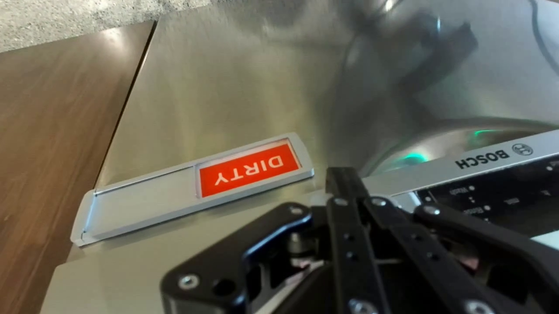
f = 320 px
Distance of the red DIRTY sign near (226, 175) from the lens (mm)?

Roughly 244 mm.

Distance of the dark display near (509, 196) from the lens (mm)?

Roughly 189 mm.

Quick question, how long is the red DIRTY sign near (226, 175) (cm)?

I'd put the red DIRTY sign near (226, 175) at 7.4 cm.

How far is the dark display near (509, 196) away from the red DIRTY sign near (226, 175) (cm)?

The distance is about 18.5 cm.

